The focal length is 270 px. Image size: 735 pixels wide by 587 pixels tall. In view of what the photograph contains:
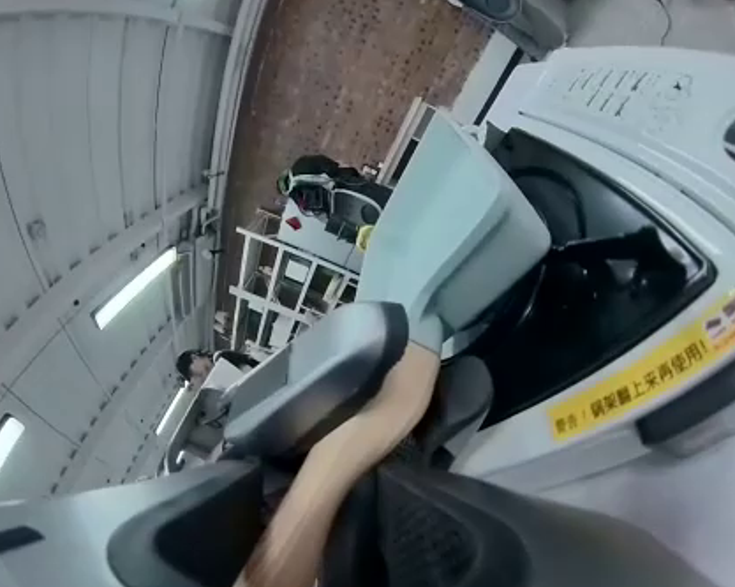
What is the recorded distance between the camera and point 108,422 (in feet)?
6.91

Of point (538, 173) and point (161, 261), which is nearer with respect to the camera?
point (538, 173)

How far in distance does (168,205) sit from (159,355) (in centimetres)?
220.9

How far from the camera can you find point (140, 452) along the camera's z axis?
10.146 ft

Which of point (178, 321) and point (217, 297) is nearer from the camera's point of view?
point (178, 321)

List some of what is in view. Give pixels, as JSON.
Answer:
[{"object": "pan", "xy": [455, 235]}]

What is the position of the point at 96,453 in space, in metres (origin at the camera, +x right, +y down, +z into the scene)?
(-3.501, 2.011, 1.981)

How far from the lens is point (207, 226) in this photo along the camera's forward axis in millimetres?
3322

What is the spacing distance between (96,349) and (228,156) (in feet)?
9.08

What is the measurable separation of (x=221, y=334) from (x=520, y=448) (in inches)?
192.91

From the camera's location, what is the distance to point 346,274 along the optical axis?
315.8 cm

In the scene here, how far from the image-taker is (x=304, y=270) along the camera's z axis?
10.540 ft

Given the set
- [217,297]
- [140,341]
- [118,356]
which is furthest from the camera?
[217,297]

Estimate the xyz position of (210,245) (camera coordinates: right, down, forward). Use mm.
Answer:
(-2318, -782, 3589)

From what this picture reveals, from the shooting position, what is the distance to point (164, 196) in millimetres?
2472

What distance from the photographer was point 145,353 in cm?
293.5

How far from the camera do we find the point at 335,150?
3.07 meters

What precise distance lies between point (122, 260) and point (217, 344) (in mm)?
2575
